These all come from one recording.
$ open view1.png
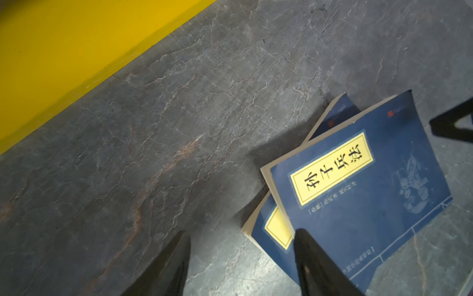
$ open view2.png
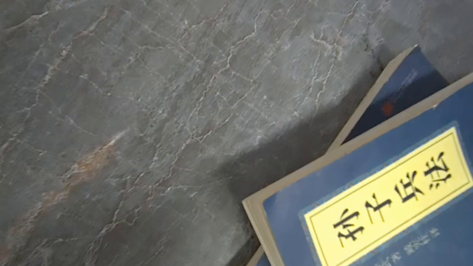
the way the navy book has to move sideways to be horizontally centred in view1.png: left.
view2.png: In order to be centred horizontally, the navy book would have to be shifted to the left.
